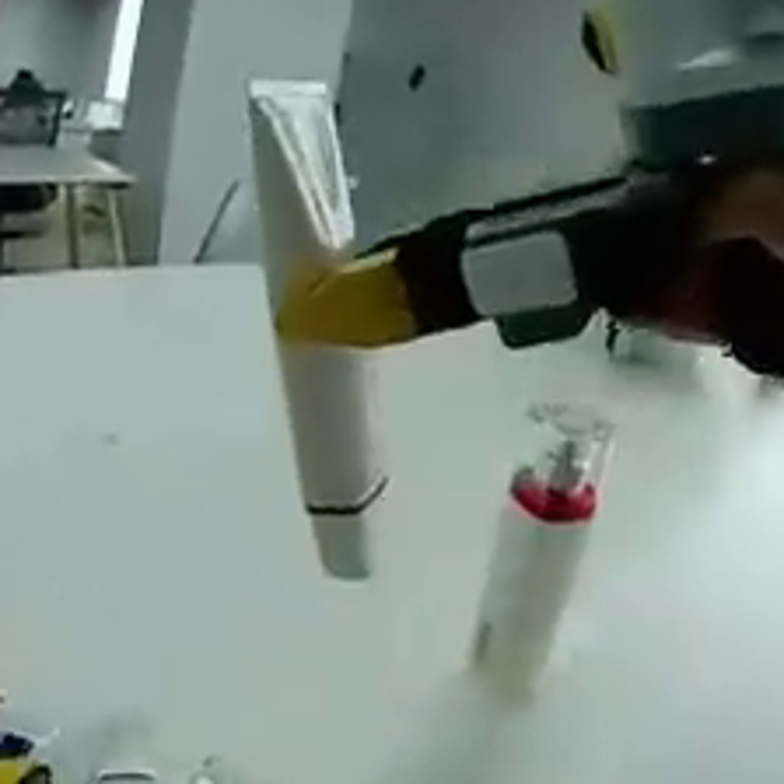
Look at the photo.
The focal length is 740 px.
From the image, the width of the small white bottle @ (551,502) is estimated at 4 centimetres.
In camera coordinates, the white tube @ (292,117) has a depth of 22 centimetres.
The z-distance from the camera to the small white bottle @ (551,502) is 37 centimetres.
